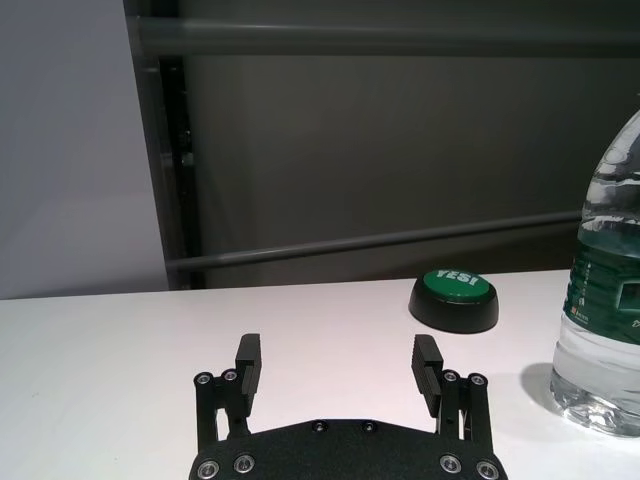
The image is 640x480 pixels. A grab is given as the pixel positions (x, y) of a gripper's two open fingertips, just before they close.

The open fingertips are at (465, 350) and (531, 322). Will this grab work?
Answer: No

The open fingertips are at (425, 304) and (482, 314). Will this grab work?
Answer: No

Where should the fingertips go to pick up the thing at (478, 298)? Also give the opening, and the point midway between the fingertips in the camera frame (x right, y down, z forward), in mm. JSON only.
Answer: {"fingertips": [[406, 301], [502, 316]], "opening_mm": 90, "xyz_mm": [134, 69, 385]}

